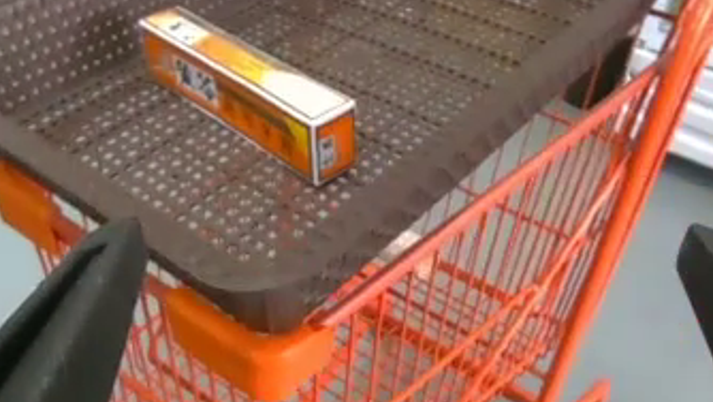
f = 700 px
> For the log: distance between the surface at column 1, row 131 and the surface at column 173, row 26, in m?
about 0.214 m
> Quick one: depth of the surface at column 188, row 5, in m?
about 0.618 m
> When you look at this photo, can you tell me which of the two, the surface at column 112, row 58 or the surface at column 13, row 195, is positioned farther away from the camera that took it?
the surface at column 112, row 58
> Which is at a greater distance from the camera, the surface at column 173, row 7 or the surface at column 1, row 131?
the surface at column 173, row 7
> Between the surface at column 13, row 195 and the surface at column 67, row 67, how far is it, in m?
about 0.141 m
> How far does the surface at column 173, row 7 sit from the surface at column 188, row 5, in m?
about 0.016 m
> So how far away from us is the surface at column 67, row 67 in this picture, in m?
about 0.557 m
